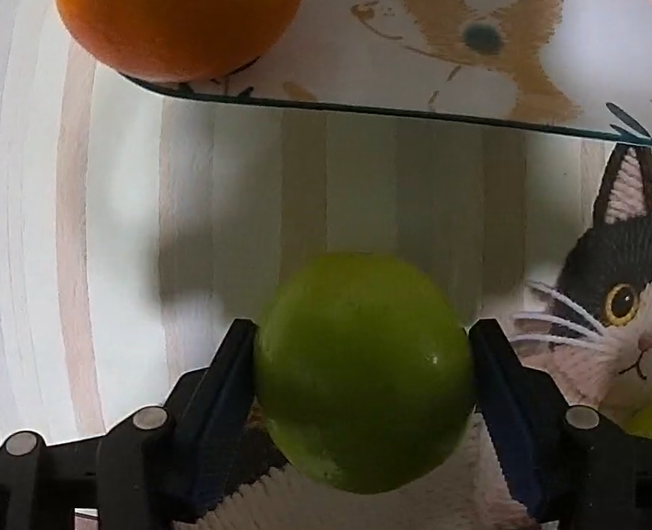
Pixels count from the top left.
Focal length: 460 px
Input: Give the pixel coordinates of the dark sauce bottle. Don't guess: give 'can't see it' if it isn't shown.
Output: can't see it
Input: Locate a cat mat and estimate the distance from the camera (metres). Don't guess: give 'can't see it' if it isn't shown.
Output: (644, 298), 0.15 metres
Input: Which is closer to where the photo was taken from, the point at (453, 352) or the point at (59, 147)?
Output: point at (453, 352)
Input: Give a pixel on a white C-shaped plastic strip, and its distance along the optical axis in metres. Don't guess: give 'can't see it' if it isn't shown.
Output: can't see it
